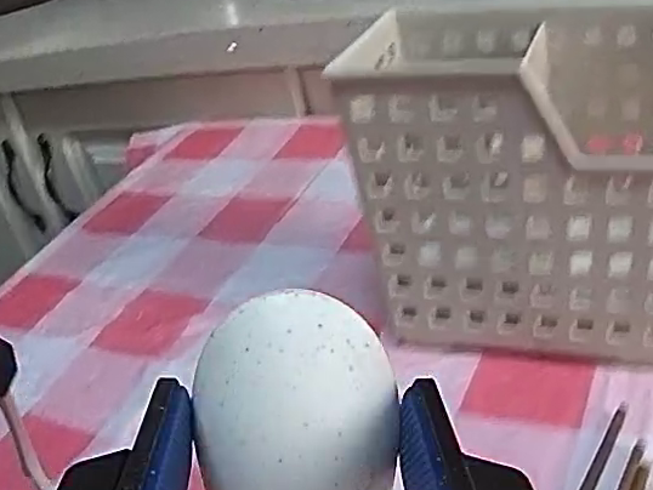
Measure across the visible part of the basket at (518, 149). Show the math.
True size: about 15.6 cm
Edges: (510, 13), (518, 350)
Size in the image = sqrt((518 - 510)^2 + (350 - 13)^2) = 337 px
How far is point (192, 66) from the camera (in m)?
0.653
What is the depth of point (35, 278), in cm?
52.3
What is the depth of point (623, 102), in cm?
32.3
